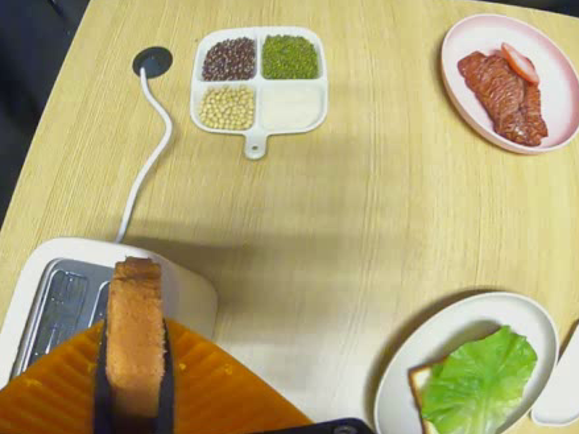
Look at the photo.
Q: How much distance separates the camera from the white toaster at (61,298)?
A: 26.1 cm.
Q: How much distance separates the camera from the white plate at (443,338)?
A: 38.4 cm.
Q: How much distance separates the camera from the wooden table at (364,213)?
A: 43.6 cm.
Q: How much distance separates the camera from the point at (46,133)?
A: 47.5 cm.
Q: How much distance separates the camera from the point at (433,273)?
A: 41.7 cm.
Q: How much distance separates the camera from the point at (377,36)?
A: 50.4 cm.
